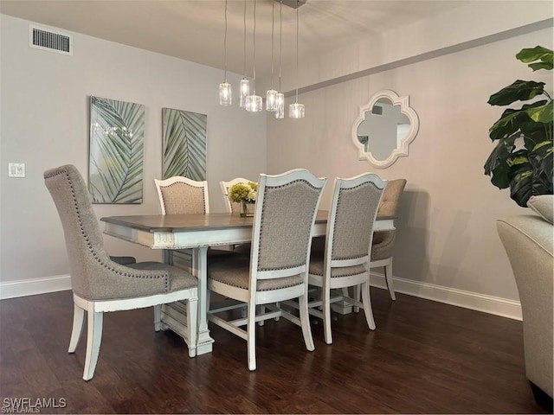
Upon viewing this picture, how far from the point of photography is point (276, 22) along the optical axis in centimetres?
349

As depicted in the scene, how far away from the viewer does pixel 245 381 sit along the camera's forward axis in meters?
1.92

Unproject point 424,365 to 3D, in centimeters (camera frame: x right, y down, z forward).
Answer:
(81, 86, 212)

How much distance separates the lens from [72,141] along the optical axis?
3.77 meters

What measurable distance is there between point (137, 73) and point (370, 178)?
2979 mm

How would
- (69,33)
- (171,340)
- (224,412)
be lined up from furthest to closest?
(69,33) > (171,340) > (224,412)

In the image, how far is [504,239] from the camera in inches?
68.0

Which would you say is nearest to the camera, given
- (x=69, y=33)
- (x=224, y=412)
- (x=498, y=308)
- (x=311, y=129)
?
(x=224, y=412)

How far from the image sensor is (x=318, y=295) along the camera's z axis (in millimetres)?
3182

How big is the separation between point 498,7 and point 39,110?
157 inches

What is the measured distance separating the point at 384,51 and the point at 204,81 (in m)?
2.15

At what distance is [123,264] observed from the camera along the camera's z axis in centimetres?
229

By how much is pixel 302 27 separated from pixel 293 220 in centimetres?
226

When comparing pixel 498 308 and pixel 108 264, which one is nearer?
pixel 108 264

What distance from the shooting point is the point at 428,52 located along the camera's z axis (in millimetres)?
3412

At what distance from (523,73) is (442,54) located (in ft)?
2.35

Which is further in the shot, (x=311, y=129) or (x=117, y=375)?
(x=311, y=129)

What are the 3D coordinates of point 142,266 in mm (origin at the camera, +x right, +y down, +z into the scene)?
(-786, 346, 2270)

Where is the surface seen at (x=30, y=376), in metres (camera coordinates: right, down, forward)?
(-1.22, 0.84, 1.93)

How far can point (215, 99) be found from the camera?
189 inches

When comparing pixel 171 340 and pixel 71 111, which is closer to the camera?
pixel 171 340

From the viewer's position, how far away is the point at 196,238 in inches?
80.4

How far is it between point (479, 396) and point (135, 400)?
1570 millimetres
